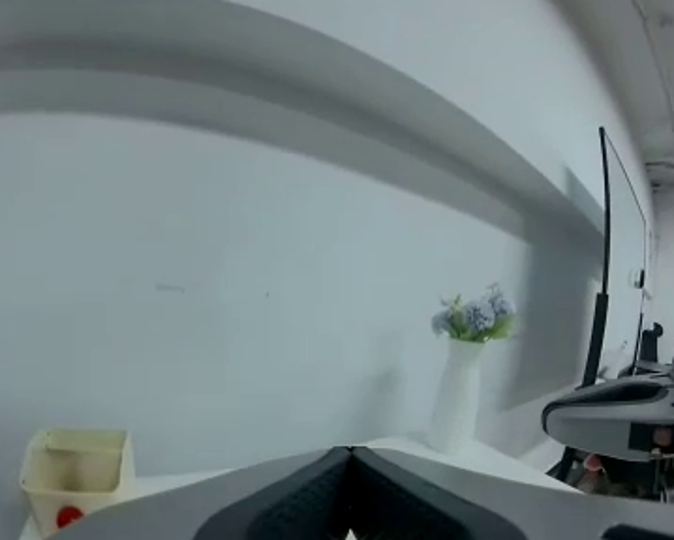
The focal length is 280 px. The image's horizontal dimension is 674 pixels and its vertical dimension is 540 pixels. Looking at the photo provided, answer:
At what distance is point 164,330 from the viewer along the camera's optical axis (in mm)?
447

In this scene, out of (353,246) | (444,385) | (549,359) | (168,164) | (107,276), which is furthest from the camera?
(549,359)

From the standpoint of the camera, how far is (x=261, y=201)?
53.7 centimetres

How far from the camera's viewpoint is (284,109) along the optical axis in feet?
1.834

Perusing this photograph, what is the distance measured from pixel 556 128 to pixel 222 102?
3.668 ft

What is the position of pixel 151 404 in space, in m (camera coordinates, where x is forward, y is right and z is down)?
(0.425, -0.340, 0.235)

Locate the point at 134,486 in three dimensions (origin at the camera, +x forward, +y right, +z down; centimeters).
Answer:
(28.6, -29.8, 30.3)

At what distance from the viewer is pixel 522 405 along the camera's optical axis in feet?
3.366

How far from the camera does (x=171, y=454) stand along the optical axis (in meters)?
0.430

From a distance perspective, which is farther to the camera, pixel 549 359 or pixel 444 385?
pixel 549 359

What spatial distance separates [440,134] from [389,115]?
0.149 metres

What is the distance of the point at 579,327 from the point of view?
1351mm

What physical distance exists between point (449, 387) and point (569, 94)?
144.7cm

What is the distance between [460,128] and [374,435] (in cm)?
81.3

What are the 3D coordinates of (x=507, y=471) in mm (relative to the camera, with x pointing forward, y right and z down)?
(407, 330, 381)

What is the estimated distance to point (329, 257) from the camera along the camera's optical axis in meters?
0.600

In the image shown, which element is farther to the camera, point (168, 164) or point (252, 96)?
point (252, 96)

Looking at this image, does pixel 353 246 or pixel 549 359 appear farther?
pixel 549 359

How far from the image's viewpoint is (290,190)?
563mm

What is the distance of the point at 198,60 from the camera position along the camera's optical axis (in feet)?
1.553

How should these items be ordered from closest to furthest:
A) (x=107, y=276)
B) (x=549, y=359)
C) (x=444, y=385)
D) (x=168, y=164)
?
(x=107, y=276) → (x=168, y=164) → (x=444, y=385) → (x=549, y=359)

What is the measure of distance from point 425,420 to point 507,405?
51.1 cm

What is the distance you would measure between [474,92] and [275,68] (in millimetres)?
462
